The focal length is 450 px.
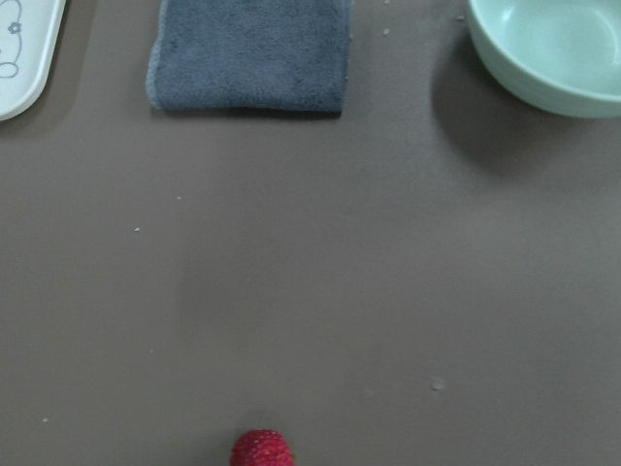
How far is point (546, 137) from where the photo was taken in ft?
0.843

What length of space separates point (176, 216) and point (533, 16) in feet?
0.807

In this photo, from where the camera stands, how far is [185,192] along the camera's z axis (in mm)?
278

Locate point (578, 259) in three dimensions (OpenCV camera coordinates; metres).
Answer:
(0.143, 0.015, 0.240)

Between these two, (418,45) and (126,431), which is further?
(418,45)

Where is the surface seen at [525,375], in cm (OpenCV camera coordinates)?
(11.0, 7.4, 23.2)

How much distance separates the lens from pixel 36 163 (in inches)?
11.62

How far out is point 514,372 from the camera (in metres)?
0.232

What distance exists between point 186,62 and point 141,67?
0.042m

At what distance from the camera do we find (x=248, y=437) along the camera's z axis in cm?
22.4

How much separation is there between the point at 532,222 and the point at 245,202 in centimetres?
16.4

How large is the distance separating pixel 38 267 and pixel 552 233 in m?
0.304

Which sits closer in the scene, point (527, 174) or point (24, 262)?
point (527, 174)

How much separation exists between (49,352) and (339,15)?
26.9 centimetres

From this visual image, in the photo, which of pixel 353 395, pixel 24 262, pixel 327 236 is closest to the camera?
pixel 353 395

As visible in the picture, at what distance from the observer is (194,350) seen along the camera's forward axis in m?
0.256

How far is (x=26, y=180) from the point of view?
293 millimetres

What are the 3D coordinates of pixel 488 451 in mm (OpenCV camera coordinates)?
(89, 111, 226)

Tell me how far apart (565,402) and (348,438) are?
0.366ft

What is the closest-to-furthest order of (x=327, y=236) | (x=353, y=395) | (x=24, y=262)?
(x=353, y=395) → (x=327, y=236) → (x=24, y=262)

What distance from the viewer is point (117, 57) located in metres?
0.305

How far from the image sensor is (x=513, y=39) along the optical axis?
26.6cm

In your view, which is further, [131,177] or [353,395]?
[131,177]
